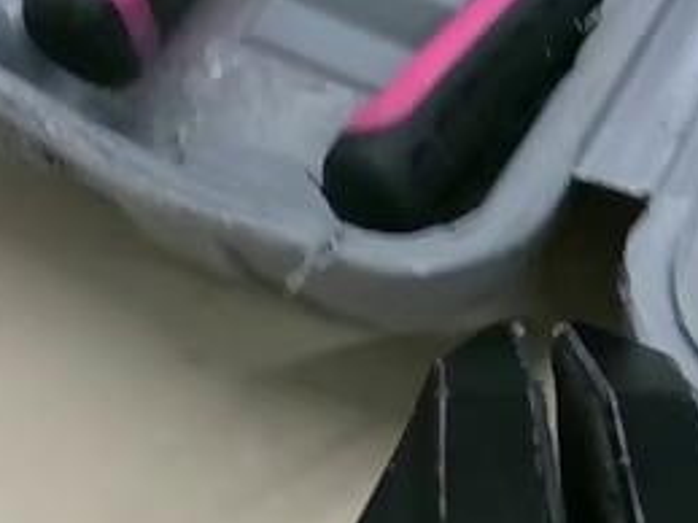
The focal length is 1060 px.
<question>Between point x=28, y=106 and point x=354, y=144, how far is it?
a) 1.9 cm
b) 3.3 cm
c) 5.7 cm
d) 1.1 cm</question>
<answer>b</answer>
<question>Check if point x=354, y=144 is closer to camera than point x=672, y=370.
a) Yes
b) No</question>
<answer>b</answer>
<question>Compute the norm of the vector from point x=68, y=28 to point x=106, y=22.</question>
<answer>0.4 cm.</answer>
